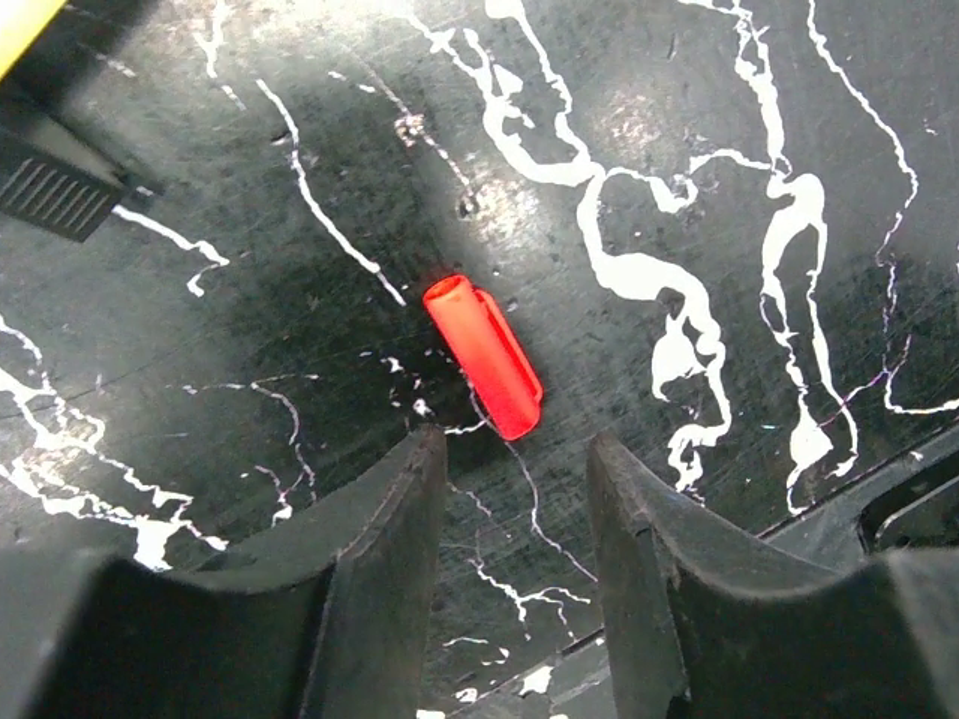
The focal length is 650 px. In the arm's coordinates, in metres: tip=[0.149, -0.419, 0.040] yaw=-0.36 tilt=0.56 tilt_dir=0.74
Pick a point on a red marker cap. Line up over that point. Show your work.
Red marker cap: at (462, 307)
Going straight down, the gripper lands at: (500, 420)
Offset right in the picture ≈ -0.009 m
Offset up in the picture ≈ 0.030 m
Picture right, in the arm's axes = (cos(yaw), sin(yaw)) = (cos(-0.36), sin(-0.36)) = (0.936, -0.352)
Picture up, in the arm's axes = (-sin(yaw), cos(yaw)) = (0.352, 0.936)
Move = offset right × picture right + offset up × picture up = -0.009 × (0.936, -0.352) + 0.030 × (0.352, 0.936) = (0.002, 0.031) m
Goal = tip + move = (0.149, -0.419) + (0.002, 0.031) = (0.151, -0.388) m
Length of the move = √(0.002² + 0.031²) = 0.031 m
Lined up before moving (within 0.02 m)? 0.031 ≥ 0.02, so no
